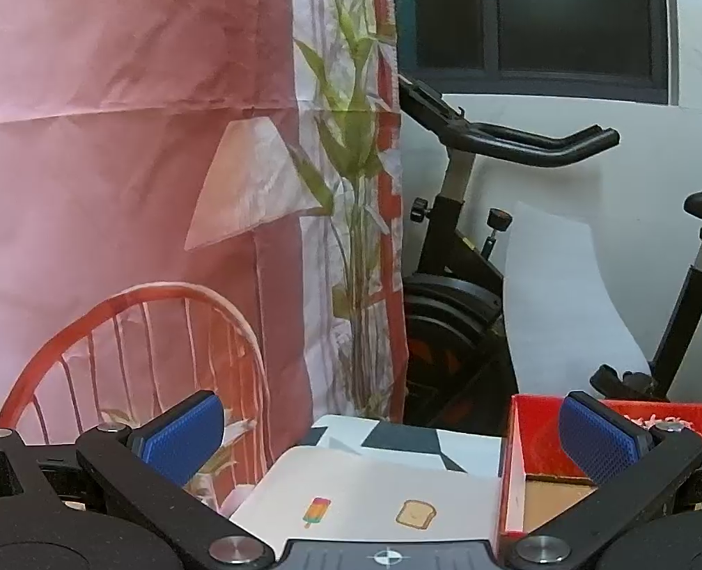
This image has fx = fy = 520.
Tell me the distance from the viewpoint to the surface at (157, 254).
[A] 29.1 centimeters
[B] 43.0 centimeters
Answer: [B]
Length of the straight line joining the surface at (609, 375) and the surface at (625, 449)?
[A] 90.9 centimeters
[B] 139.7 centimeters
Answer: [A]
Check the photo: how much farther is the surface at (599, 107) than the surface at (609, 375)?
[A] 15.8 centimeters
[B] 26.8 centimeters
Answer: [B]
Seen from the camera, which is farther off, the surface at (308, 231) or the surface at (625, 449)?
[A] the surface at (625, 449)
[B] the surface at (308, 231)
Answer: [B]
